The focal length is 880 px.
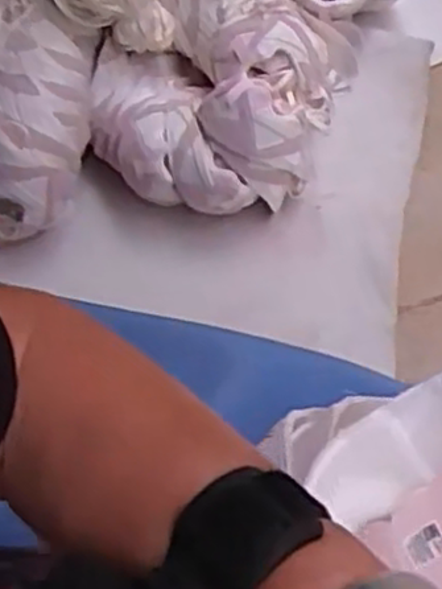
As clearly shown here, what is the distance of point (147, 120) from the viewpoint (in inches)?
44.91

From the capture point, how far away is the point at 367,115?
132.6cm

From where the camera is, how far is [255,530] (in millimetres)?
281

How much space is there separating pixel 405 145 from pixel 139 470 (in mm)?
1053

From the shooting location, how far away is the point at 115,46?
1.205m

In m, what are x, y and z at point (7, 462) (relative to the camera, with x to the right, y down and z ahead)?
(-0.078, 0.060, 0.331)

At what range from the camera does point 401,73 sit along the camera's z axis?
4.373 ft

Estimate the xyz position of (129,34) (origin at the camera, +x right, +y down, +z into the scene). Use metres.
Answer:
(-0.124, -0.351, 1.168)

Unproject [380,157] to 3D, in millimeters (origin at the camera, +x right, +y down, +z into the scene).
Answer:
(233, -199, 1278)

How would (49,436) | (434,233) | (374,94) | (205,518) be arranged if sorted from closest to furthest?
(205,518)
(49,436)
(434,233)
(374,94)

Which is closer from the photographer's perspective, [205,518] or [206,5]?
[205,518]

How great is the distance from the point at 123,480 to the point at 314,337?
785 millimetres

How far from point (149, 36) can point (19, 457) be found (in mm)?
916

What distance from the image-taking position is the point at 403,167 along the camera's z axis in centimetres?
124.9

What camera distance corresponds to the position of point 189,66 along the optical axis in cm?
124.5

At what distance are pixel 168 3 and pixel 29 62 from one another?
22.5 cm

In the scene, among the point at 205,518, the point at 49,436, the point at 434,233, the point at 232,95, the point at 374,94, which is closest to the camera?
the point at 205,518

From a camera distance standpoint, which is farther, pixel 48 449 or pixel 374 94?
pixel 374 94

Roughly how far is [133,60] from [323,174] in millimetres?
319

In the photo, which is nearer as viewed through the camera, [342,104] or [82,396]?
[82,396]

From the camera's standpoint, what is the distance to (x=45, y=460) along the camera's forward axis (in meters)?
0.318

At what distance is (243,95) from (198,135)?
0.078 m

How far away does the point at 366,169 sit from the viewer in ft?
4.176
